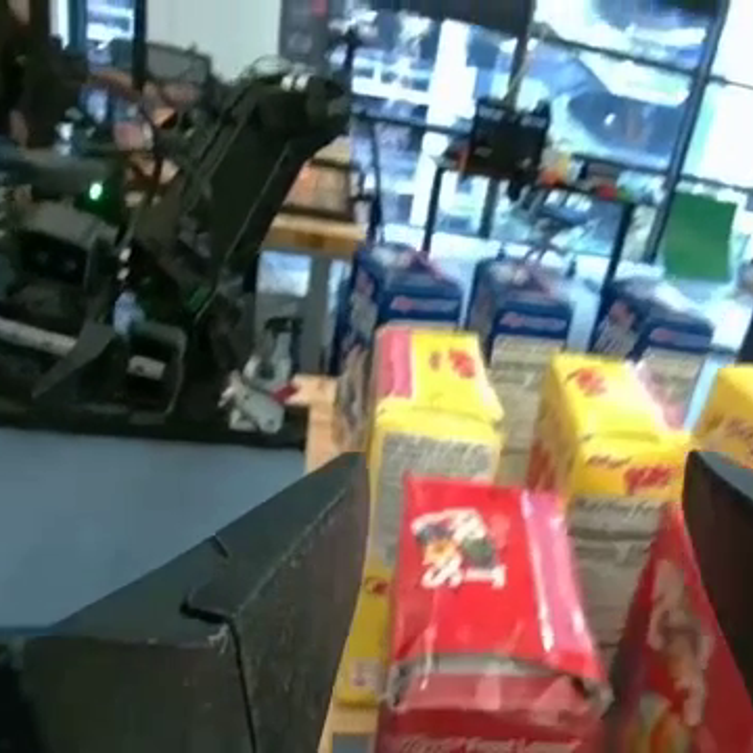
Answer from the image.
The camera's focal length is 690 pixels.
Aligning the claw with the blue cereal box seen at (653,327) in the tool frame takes 8.5 cm to the right and 5.4 cm down.
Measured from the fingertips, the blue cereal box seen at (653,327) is 28.6 cm away.
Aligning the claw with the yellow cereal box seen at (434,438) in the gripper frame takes 2.5 cm to the left and 3.7 cm down.
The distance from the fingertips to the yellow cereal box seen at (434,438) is 10.4 cm.
